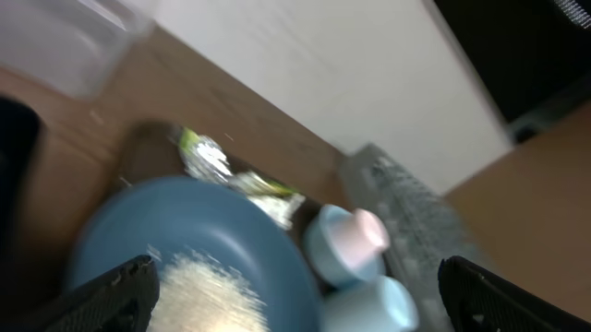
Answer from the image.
To reach the rice, which vertical direction in the picture must the dark-blue bowl at (179, 215) travel?
down

is the rice right of the gripper?
no

do the fingertips overshoot the rice when the gripper goes 8.8 inches forward?
yes

Would moving the gripper to the right take it away from the dark-blue bowl at (179, 215)?
yes

